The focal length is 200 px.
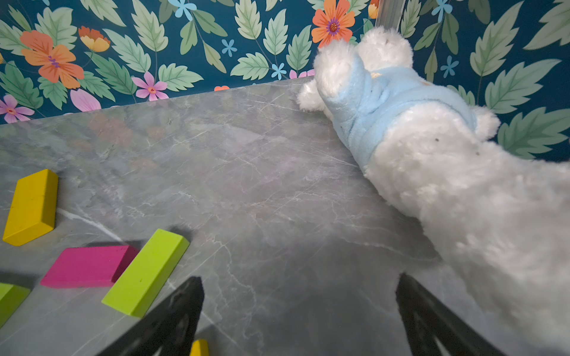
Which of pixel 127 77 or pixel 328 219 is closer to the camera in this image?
pixel 328 219

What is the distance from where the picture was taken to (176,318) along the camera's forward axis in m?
0.085

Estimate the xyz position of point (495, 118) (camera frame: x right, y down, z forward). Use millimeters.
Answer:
(214, -55, 208)

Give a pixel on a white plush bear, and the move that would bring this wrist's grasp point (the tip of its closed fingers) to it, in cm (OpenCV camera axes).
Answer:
(431, 154), offset (8.5, -6.2, 2.7)

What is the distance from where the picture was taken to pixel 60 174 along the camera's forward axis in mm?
262

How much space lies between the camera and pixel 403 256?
6.99 inches

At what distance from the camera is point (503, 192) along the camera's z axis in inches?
3.59

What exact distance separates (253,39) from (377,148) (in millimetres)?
306

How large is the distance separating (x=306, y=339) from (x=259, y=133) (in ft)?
0.783

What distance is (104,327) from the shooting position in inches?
6.01

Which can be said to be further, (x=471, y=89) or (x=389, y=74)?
(x=471, y=89)

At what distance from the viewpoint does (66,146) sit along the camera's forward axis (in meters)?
0.302

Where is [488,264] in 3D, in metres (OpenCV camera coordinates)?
(0.082, 0.035, 0.083)

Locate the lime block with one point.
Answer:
(145,271)

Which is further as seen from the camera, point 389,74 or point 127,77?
point 127,77

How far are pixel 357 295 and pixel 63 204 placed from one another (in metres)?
0.329

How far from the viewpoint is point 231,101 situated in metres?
0.380

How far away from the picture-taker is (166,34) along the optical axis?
1.047 feet

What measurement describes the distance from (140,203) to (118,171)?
75mm
